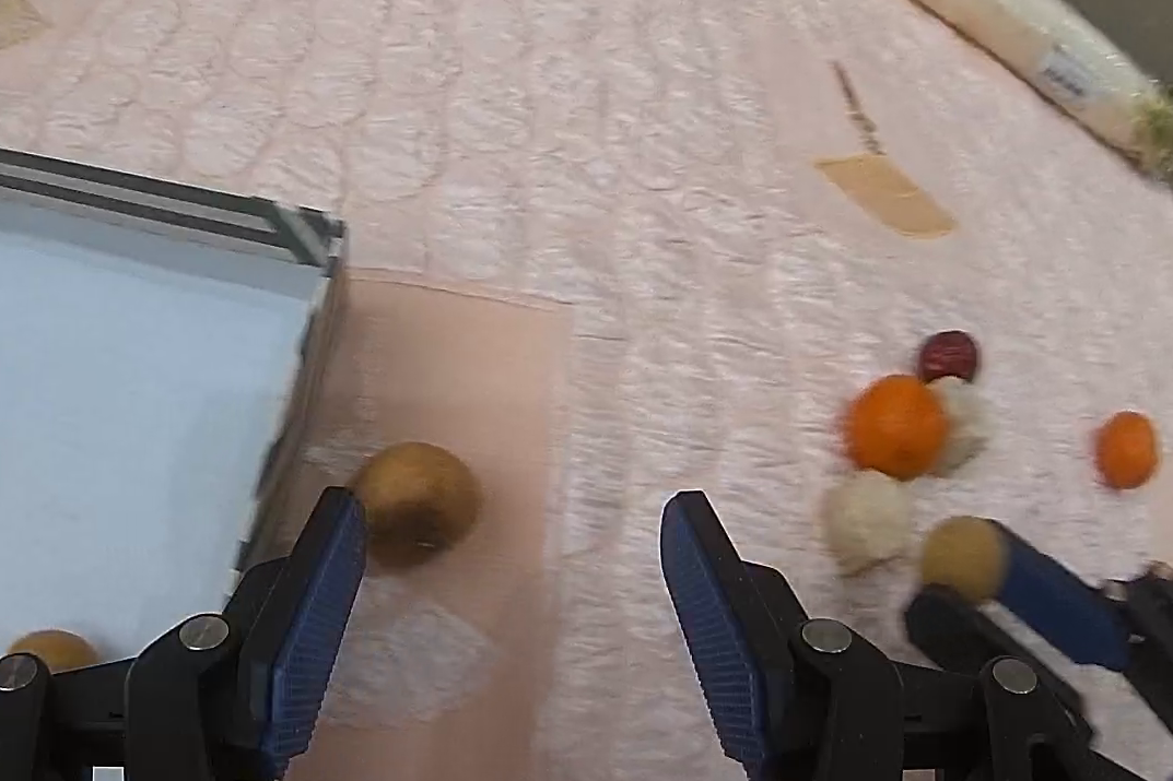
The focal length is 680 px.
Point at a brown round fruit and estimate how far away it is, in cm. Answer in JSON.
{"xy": [419, 493], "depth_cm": 13.4}
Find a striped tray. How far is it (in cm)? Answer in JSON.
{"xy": [55, 375], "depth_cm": 14.7}
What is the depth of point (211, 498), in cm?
14.4
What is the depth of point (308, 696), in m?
0.08
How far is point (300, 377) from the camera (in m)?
0.13
